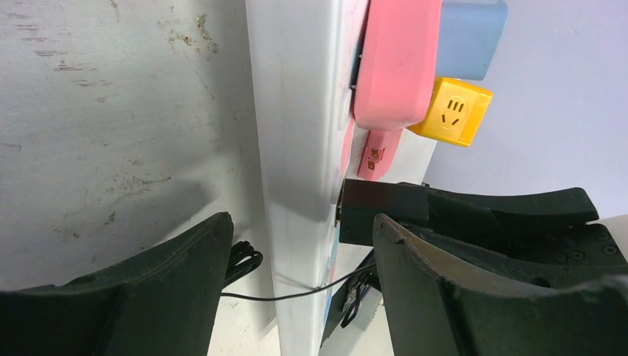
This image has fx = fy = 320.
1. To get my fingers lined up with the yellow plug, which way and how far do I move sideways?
148 mm right to line up with the yellow plug.
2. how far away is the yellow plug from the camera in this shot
It's 310 mm away.
